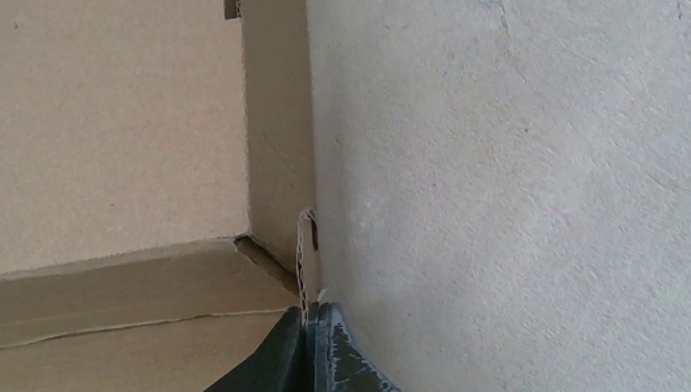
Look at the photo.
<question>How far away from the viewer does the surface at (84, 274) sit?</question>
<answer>~13.9 cm</answer>
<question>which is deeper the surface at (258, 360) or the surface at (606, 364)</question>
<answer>the surface at (606, 364)</answer>
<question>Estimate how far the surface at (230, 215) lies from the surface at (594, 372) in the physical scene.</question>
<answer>~10.9 cm</answer>
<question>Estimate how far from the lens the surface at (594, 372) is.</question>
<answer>~15.7 cm</answer>
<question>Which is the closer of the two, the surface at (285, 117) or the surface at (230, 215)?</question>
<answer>the surface at (230, 215)</answer>
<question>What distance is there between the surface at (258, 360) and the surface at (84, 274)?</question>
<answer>~6.1 cm</answer>
